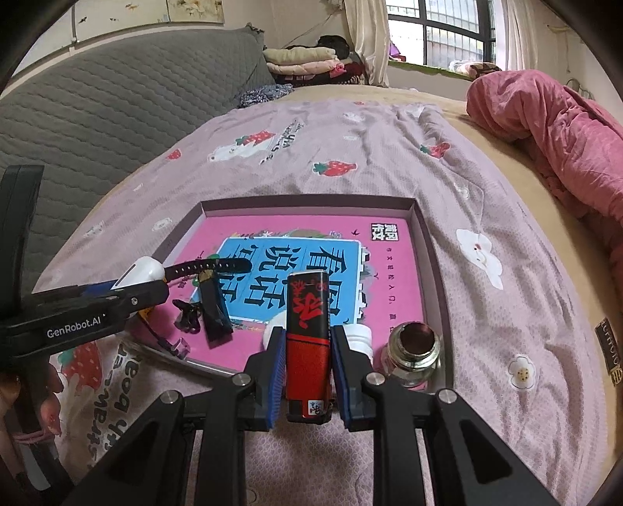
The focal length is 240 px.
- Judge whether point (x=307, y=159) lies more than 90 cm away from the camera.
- No
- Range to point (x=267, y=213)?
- ~31.4 cm
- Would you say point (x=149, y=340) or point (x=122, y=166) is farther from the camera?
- Point (x=122, y=166)
